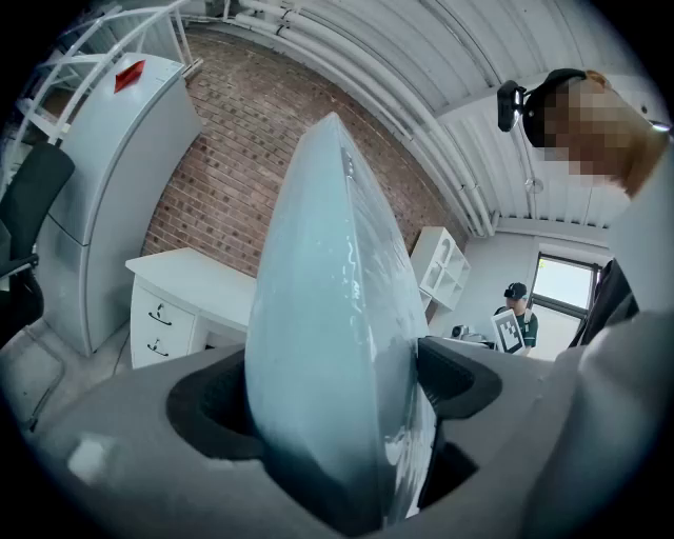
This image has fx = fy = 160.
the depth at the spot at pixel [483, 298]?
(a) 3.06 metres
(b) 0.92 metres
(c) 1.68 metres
(c)
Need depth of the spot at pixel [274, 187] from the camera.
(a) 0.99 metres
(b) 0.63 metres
(a)
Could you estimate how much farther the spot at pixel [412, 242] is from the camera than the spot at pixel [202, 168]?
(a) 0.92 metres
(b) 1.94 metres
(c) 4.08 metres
(a)
